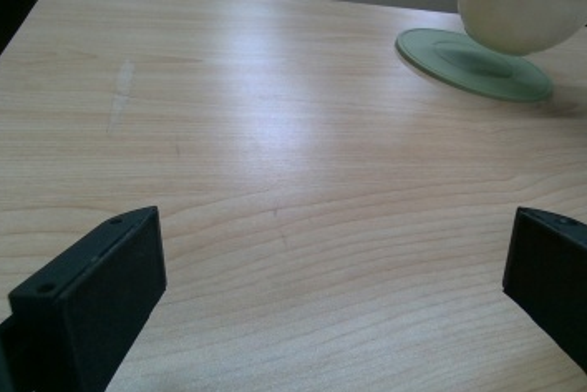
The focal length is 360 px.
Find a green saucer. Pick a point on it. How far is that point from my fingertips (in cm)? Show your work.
Where the fingertips would meet: at (332, 223), depth ≈ 11.4 cm
Green saucer: at (480, 67), depth ≈ 35.6 cm
Ahead = object depth - fingertip depth = 35.6 - 11.4 = 24.2 cm
Right of the fingertips ≈ 16.8 cm
Down from the fingertips ≈ -13.9 cm
Total distance = √(ahead² + right² + down²) = √(24.2² + 16.8² + (-13.9)²) = 32.6 cm
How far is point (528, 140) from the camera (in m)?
0.272
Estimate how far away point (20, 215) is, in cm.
14.9
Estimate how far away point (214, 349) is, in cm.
12.4
